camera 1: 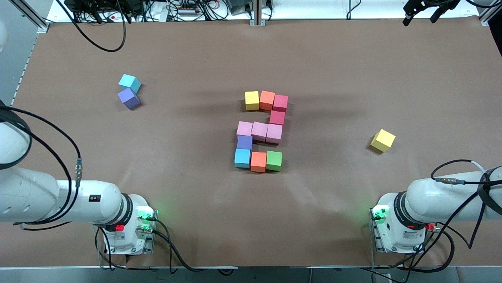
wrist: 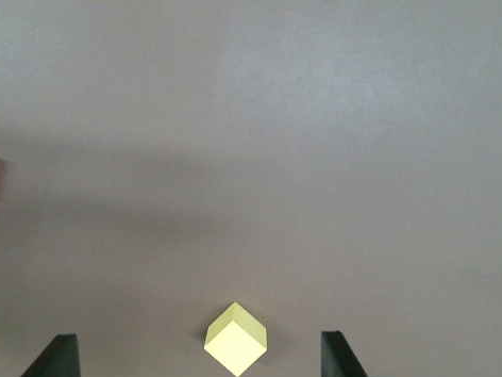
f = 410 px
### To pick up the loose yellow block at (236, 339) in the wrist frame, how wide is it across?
Best guess: 8.3 cm.

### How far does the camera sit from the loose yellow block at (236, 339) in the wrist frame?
I'd say 55.7 cm.

